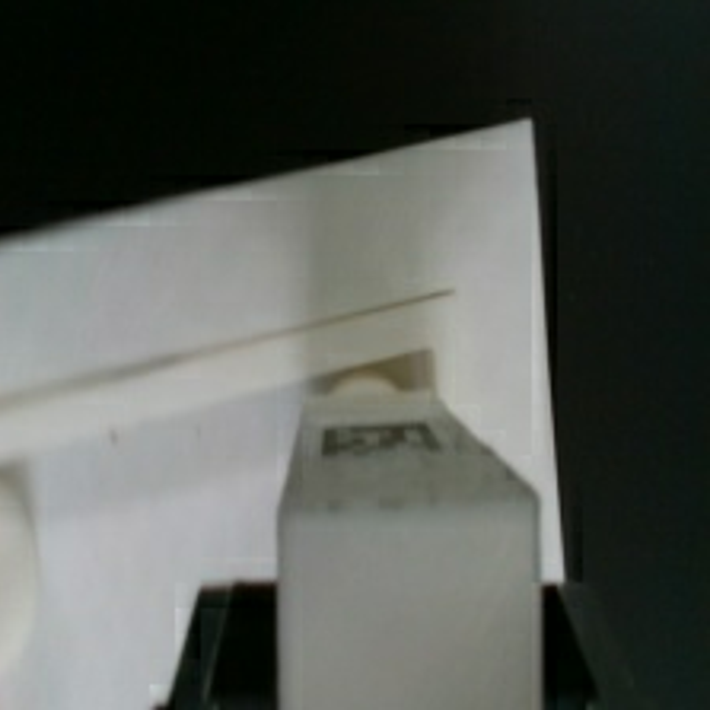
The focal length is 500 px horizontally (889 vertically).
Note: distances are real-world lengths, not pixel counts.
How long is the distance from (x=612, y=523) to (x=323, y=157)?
0.10 meters

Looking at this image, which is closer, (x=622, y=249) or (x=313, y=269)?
(x=313, y=269)

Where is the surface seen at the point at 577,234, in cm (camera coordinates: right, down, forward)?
(6.4, -2.0, 14.5)

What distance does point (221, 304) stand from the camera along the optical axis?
4.75 inches

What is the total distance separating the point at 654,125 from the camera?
14.3cm

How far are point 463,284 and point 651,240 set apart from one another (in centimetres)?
6.5

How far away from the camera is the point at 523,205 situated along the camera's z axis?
0.390ft

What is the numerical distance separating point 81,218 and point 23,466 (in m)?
0.04

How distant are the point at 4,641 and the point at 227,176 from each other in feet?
0.33

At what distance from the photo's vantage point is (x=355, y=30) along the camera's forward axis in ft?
0.47

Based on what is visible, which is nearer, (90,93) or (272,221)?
(272,221)

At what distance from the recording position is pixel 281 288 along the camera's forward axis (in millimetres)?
120

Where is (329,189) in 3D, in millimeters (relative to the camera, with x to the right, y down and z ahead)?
(-6, -22, 119)

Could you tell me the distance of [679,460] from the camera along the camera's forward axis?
147mm

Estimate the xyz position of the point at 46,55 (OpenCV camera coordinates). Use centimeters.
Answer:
(-8.9, -4.8, 14.5)

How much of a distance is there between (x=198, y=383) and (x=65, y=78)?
2.78 inches

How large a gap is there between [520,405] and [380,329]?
1.38 inches

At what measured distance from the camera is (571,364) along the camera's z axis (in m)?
0.15

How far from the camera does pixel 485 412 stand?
0.396ft

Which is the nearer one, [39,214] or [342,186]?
[342,186]

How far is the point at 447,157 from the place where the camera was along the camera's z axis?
0.12 m
